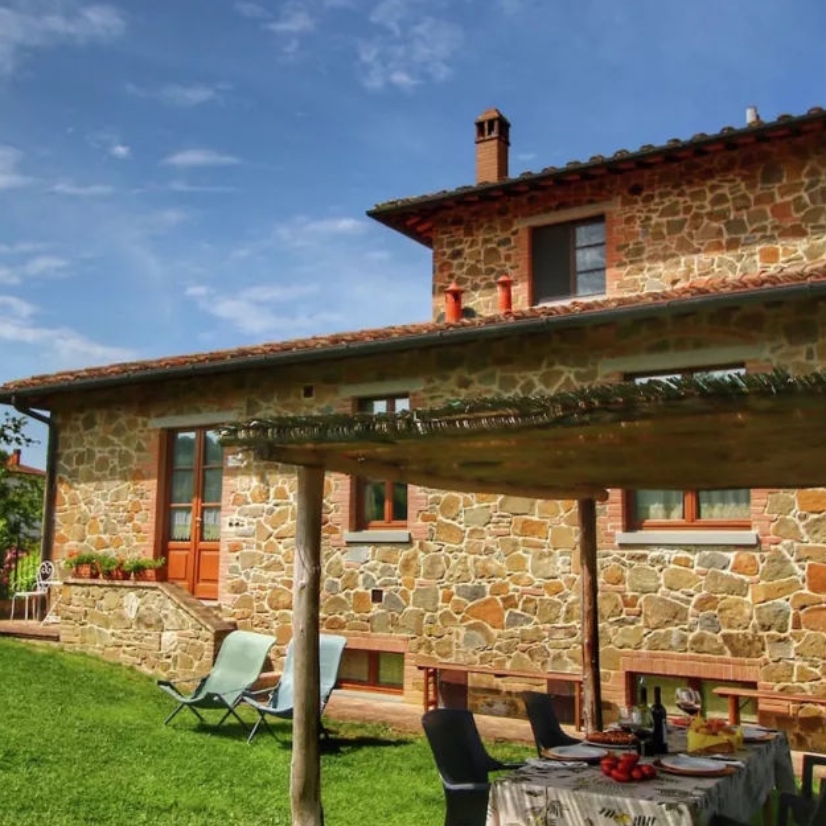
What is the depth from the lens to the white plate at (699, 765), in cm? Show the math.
Edge pixels: (657, 763), (742, 765)
Physical size across the line of sight: about 38.0 cm
Size in the image = sqrt((742 - 657)^2 + (765 - 763)^2) = 85 px
Focal length: about 960 px
Depth = focal length * physical size / size in the image = 960 * 38.0 / 85 = 429.2 cm
